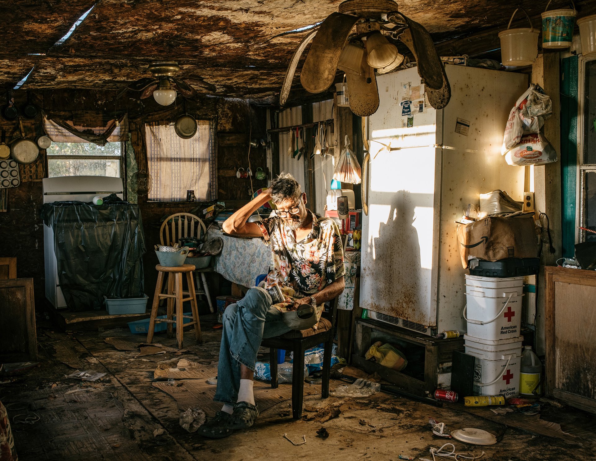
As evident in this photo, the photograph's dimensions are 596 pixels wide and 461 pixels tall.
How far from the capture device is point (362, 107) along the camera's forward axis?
8.48 feet

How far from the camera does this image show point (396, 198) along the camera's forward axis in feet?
13.7

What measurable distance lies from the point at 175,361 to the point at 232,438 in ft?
5.52

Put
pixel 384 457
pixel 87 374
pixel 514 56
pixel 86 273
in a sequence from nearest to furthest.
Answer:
pixel 384 457 → pixel 514 56 → pixel 87 374 → pixel 86 273

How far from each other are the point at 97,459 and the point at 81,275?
3.54m

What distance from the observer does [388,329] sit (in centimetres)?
424

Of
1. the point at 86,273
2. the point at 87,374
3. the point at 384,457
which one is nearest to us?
the point at 384,457

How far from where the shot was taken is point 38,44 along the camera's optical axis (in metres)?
4.29

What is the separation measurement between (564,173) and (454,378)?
5.36 ft

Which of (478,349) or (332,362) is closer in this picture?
(478,349)

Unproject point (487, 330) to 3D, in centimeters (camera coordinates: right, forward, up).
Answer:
(127, 371, -67)

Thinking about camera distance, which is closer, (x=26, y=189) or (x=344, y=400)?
(x=344, y=400)

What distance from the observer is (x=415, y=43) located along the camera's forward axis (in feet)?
6.66

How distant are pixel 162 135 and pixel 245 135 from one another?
114cm

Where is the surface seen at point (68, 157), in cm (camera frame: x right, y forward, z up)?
(-278, 673, 88)

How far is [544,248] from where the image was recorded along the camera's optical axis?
3.94 metres

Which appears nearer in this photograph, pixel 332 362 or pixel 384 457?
pixel 384 457

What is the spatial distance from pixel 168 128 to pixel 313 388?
4380 mm

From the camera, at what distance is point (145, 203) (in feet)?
23.1

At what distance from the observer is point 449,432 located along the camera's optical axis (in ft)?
10.5

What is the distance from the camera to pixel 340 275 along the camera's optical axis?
371 cm

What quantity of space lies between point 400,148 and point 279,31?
1.23m

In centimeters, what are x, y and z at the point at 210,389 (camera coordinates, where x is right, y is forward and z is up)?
(-63, 400, -115)
